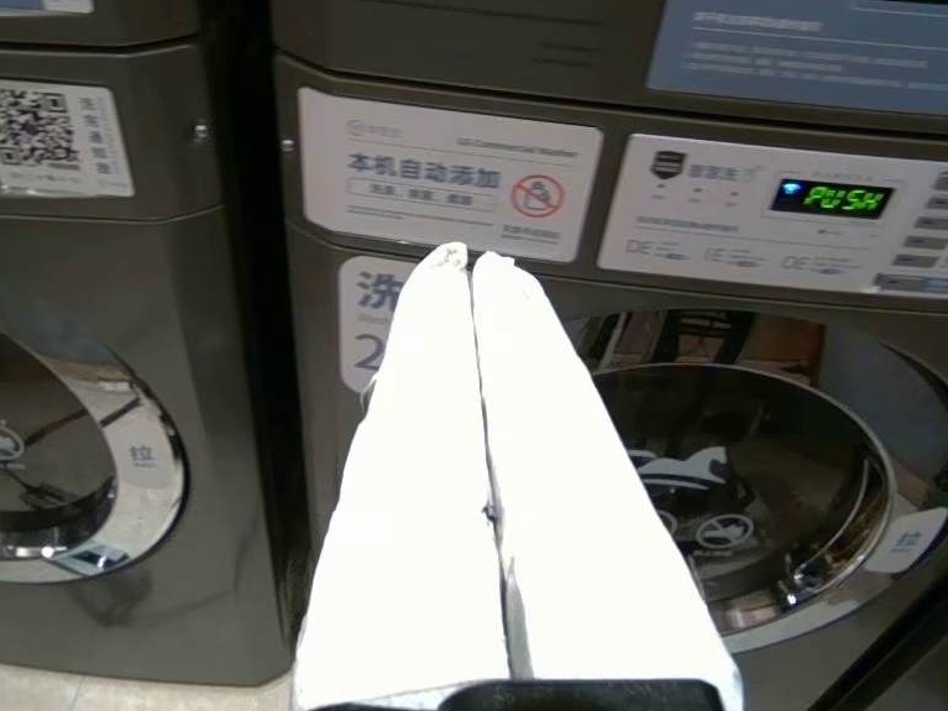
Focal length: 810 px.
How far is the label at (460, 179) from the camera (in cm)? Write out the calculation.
Physical size ≈ 19.1 cm
Opposite edges: (303, 158), (587, 196)
Size in pixels = √((587 − 303)² + (196 − 158)²) = 287 px
Distance from the camera = focal length × physical size / size in pixels = 810 × 19.1 / 287 = 53.9 cm
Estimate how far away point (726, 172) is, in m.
0.503
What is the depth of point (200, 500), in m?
0.874
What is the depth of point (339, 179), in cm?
55.1
